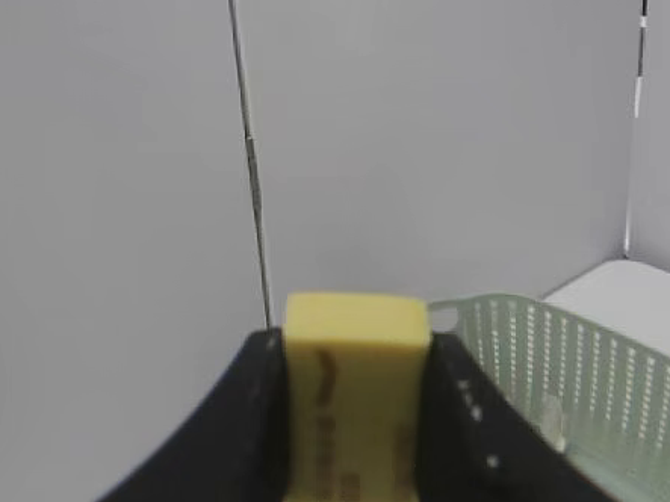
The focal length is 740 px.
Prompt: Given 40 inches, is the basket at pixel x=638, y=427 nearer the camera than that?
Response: yes

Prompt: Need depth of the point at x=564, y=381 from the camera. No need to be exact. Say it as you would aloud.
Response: nineteen inches

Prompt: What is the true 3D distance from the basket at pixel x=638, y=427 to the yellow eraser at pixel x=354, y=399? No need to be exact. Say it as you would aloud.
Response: fifteen inches

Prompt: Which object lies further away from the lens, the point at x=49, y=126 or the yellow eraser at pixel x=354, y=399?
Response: the point at x=49, y=126

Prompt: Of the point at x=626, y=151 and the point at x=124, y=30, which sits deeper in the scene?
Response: the point at x=626, y=151

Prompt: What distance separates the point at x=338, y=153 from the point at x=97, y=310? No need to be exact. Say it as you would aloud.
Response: six inches

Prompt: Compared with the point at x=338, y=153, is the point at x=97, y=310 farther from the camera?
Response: no

